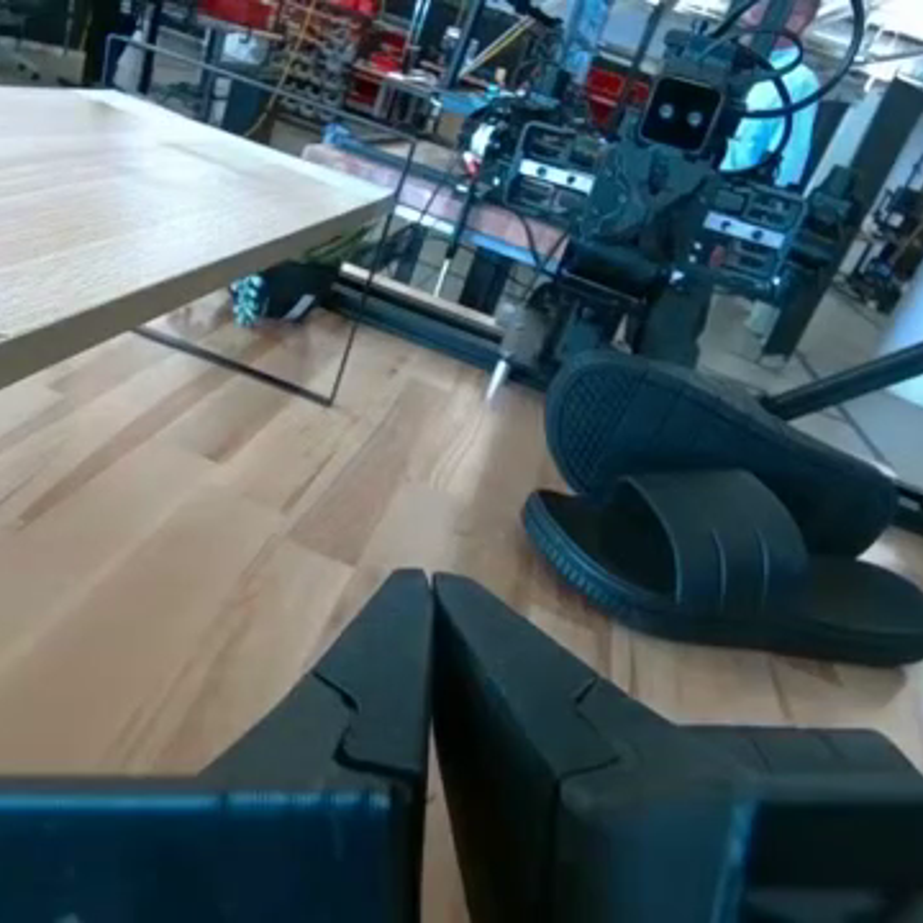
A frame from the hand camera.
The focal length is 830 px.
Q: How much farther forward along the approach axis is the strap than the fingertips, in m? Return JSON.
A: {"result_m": 0.315}
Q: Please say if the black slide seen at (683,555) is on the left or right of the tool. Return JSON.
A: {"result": "right"}
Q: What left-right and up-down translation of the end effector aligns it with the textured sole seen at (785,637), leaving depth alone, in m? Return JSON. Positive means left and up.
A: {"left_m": -0.216, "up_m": -0.184}
